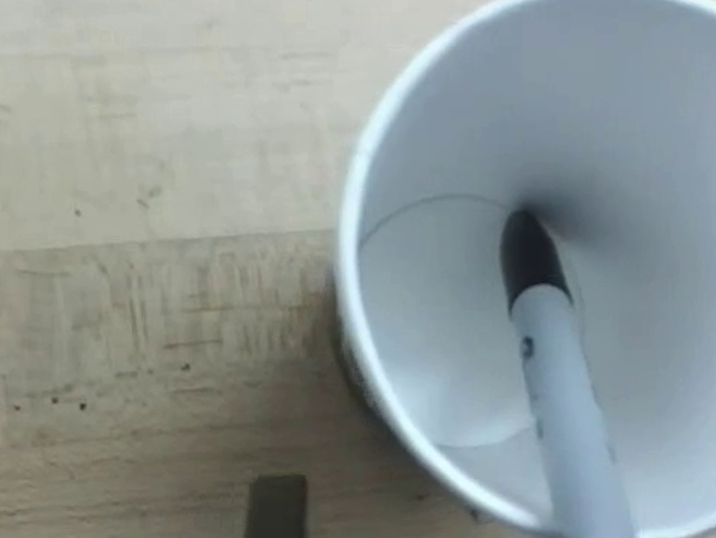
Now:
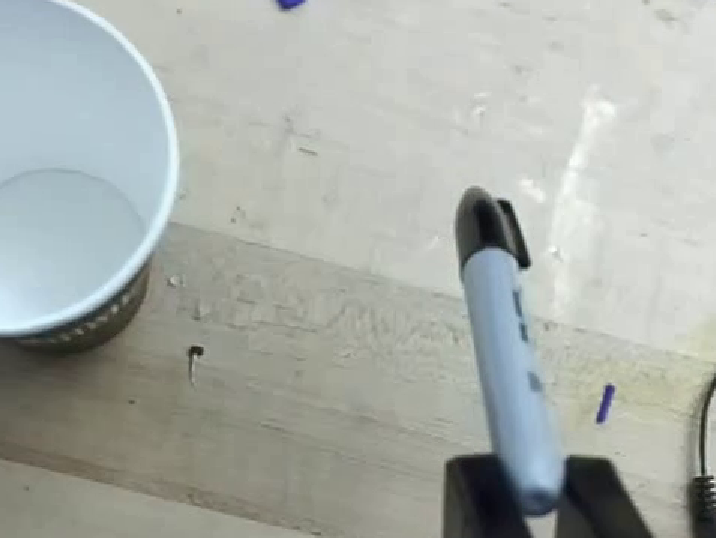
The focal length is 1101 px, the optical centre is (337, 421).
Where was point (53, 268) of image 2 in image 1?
[474, 330]
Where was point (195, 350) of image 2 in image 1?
hidden
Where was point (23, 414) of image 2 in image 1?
[479, 524]
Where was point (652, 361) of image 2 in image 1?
out of view
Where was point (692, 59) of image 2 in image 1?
out of view
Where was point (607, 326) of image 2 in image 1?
out of view
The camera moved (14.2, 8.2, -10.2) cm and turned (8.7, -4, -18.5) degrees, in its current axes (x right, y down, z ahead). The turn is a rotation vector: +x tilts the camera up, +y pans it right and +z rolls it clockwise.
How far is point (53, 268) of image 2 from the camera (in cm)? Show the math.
Same point in image 1: (474, 330)
Lens distortion: small
With the camera's turn undone = (474, 330) rotated by (-8.7, 4, 18.5) degrees = (547, 556)
Shift in x = 547 − 53 = 494 px
Pixels from centre = 547 − 337 = 210 px
Depth = (focal length × move right − pixels from centre × move ahead) ÷ shift = (1101 × 14.2 − 210 × (-10.2)) ÷ 494 = (15634.2 − (-2142)) ÷ 494 = 17776.2 ÷ 494 = 36.0 cm
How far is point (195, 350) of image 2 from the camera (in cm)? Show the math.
Same point in image 1: hidden, so can't triangulate
Depth ≈ 37.4 cm
